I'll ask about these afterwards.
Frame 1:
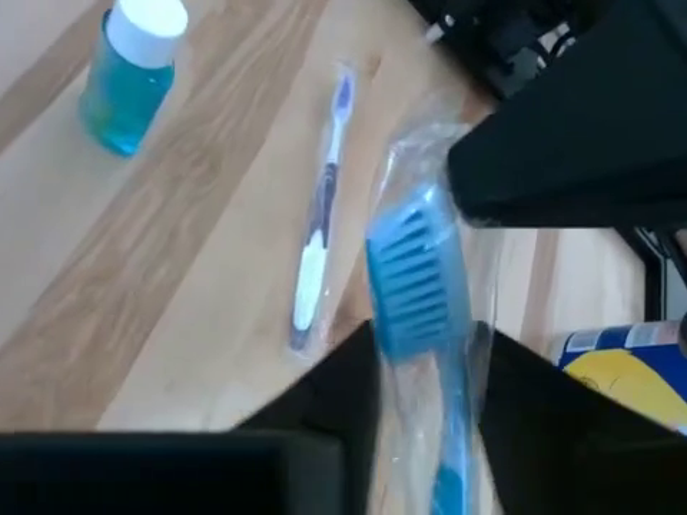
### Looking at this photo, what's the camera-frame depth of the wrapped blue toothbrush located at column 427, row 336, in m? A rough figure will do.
0.09 m

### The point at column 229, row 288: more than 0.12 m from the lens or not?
yes

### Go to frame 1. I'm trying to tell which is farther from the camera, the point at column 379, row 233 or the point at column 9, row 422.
the point at column 9, row 422

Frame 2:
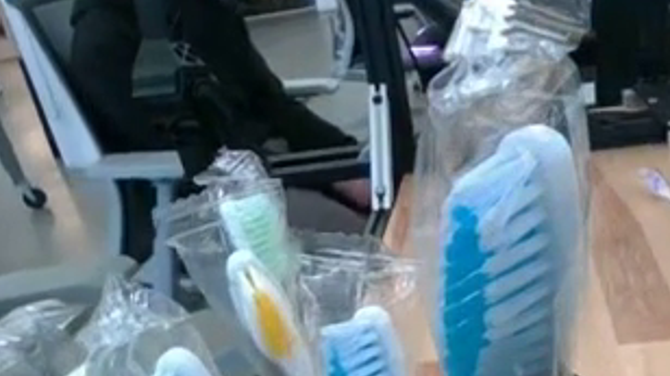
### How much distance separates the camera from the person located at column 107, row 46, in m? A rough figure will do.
1.39 m

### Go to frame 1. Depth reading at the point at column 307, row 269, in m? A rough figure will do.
0.28 m

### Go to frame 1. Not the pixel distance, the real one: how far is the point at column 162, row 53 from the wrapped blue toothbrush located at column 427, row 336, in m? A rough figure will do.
0.15 m

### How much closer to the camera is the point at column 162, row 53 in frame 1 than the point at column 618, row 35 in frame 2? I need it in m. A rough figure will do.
1.00 m

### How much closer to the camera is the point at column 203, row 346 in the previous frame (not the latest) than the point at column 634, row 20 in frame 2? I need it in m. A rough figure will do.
0.93 m

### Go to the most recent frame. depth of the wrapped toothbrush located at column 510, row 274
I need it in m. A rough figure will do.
0.07 m

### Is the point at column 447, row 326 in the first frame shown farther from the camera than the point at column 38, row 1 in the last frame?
no

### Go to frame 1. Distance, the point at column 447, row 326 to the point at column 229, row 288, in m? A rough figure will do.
0.19 m

